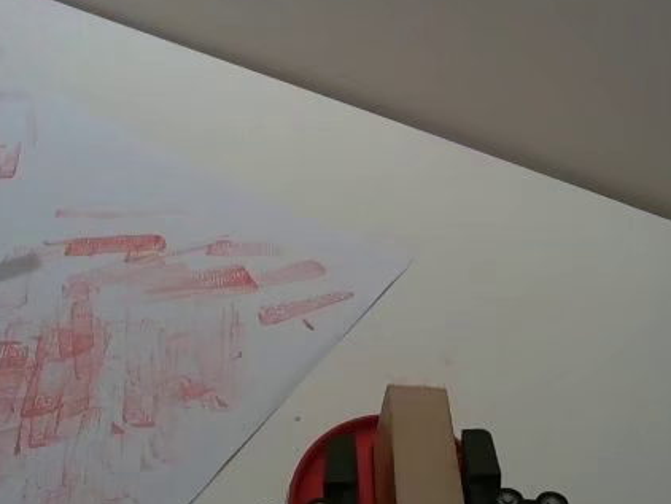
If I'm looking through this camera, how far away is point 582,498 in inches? 7.8 inches
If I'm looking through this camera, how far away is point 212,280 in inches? 11.0 inches
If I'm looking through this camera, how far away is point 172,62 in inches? 17.8 inches
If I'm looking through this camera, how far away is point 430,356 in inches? 9.8 inches
